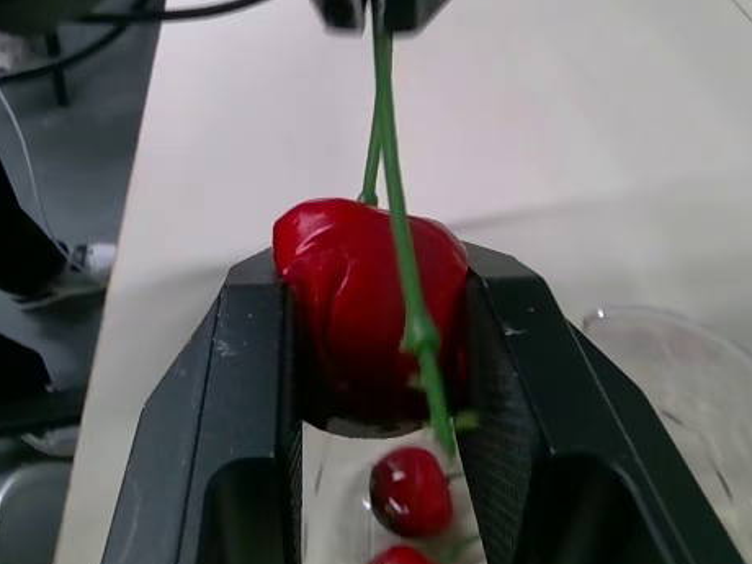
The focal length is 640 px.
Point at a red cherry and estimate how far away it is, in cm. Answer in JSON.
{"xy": [412, 504], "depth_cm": 23.0}
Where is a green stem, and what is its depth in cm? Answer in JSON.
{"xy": [419, 331], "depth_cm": 7.2}
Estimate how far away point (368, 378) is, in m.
0.075
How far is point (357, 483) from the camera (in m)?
0.259
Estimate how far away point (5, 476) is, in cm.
39.4
